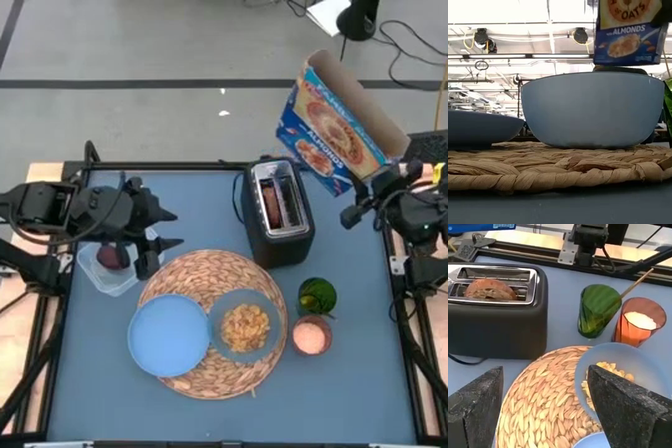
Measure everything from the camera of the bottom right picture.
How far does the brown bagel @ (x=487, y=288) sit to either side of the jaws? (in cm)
left: 8.5 cm
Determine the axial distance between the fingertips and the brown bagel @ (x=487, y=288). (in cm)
24.7 cm
